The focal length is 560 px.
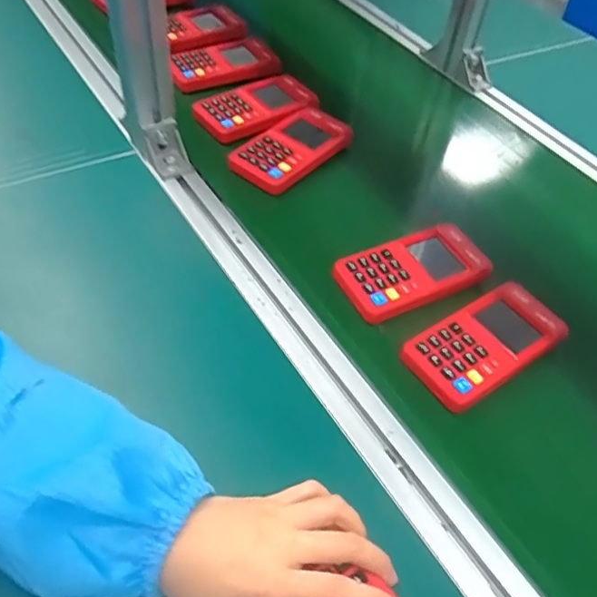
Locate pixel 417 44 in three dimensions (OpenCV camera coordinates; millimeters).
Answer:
(178, -376, 841)

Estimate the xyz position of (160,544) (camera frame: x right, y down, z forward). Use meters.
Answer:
(-0.076, 0.136, 0.307)

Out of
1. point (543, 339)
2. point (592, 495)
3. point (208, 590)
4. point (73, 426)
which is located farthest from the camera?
point (592, 495)

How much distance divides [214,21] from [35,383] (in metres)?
0.633

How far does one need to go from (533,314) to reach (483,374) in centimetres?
8.5

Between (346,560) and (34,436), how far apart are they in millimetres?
187

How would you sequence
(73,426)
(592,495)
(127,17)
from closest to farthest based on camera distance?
(73,426)
(127,17)
(592,495)

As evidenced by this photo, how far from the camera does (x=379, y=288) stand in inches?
19.21

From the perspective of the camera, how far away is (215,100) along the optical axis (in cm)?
65.9

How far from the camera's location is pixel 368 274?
1.631ft

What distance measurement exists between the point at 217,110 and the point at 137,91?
95 mm

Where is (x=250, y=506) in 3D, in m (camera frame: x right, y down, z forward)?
(-0.028, 0.126, 0.334)

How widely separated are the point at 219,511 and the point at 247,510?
0.65 inches

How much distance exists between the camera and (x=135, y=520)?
0.994ft

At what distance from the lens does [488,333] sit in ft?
1.512

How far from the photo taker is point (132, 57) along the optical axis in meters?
0.571

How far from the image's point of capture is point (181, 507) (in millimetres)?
322

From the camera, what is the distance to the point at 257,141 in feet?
2.023

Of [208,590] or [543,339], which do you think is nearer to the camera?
[208,590]

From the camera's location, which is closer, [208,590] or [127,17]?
[208,590]

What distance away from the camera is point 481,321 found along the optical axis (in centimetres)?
47.1

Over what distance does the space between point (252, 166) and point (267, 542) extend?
0.394m

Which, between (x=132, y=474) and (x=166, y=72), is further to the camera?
(x=166, y=72)
